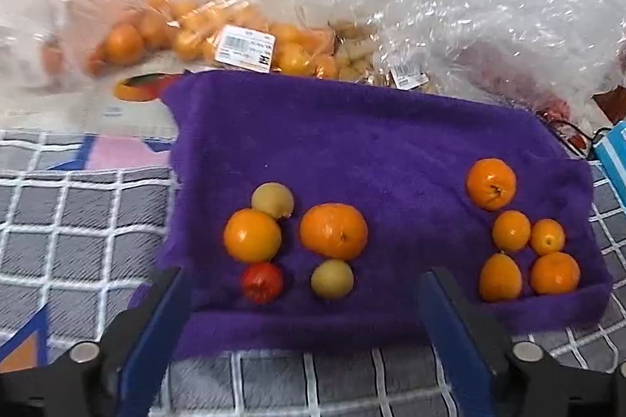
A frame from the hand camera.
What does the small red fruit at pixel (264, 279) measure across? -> Width-wise, the small red fruit at pixel (264, 279) comes in at 23 millimeters.
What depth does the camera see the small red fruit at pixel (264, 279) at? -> The camera sees the small red fruit at pixel (264, 279) at a depth of 216 millimeters.
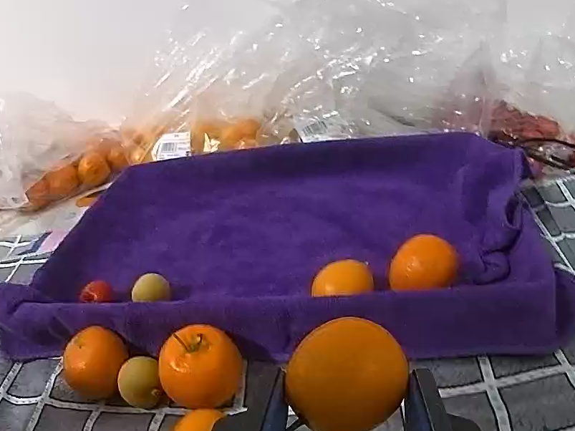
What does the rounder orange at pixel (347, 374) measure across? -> Width-wise, the rounder orange at pixel (347, 374) comes in at 30 millimeters.
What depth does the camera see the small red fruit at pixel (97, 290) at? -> The camera sees the small red fruit at pixel (97, 290) at a depth of 256 millimeters.
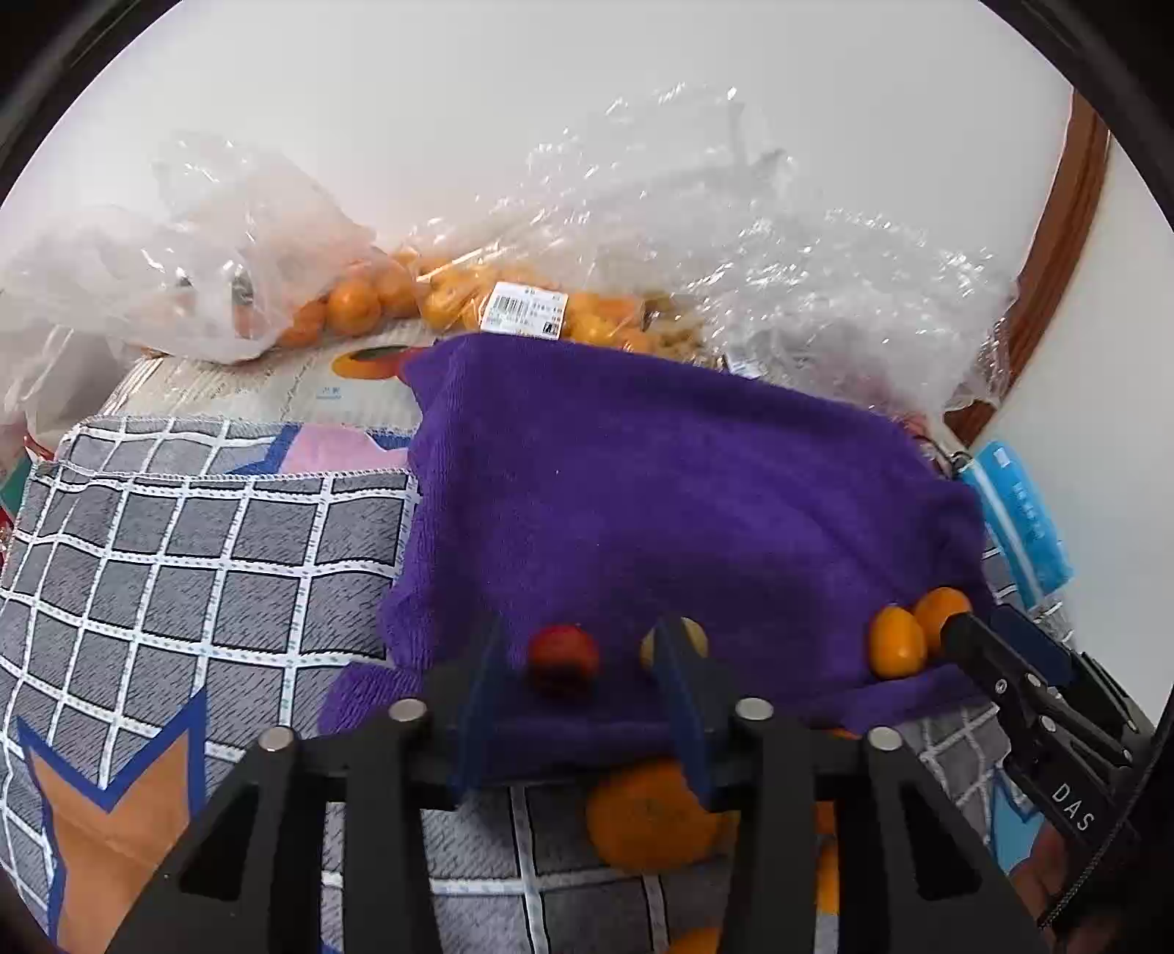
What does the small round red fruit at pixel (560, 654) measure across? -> Width-wise, the small round red fruit at pixel (560, 654) comes in at 24 millimeters.
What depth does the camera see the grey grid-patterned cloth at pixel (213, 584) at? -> The camera sees the grey grid-patterned cloth at pixel (213, 584) at a depth of 139 millimeters.
